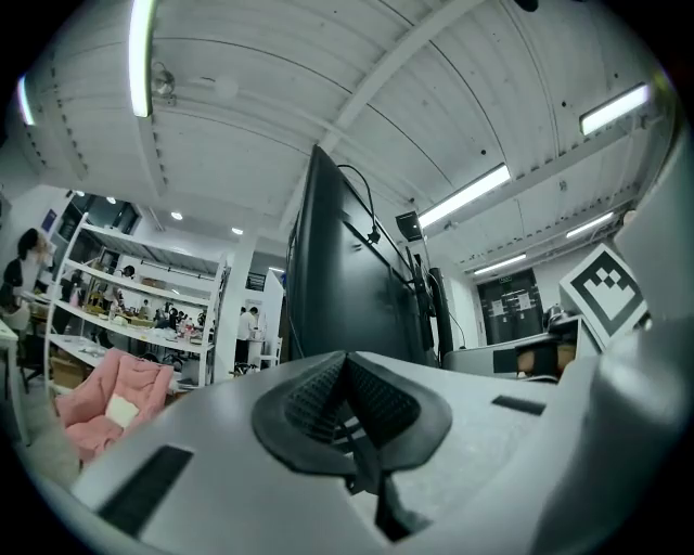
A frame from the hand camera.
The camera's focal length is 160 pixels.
Q: Which of point <295, 299> and point <396, 247> is at the front, depth-wise?
A: Point <295, 299>
Q: Give me the depth of point <316, 127>. (in millimeters) No need to be exact.
A: 1154 millimeters
Q: So how far away from us is point <482, 182> in this picture in millimeters? No need to be exact.
A: 1116 millimeters
Q: How much distance lies between point <386, 305> and point <295, 299>, point to point in millimeters? No need to be exact.
A: 239 millimeters
Q: How much extra distance from the camera does point <272, 338> have compared with point <386, 305> in millimeters? No need to be exact.
A: 3237 millimeters
Q: From where this photo was taken, how far away is point <486, 302> in millimeters? No need to be exact.
A: 4268 millimeters
